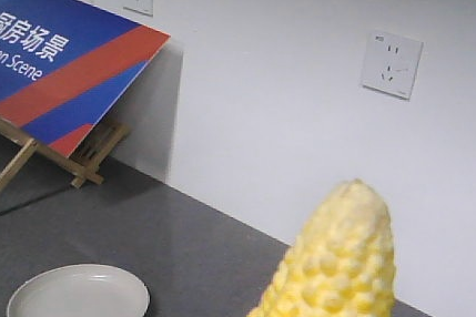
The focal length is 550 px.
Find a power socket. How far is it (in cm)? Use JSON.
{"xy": [393, 57], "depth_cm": 85.7}
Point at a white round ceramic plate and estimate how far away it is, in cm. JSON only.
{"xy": [74, 307], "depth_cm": 86.3}
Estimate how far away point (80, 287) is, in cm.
90.2
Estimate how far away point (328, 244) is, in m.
0.105
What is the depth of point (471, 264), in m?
0.915
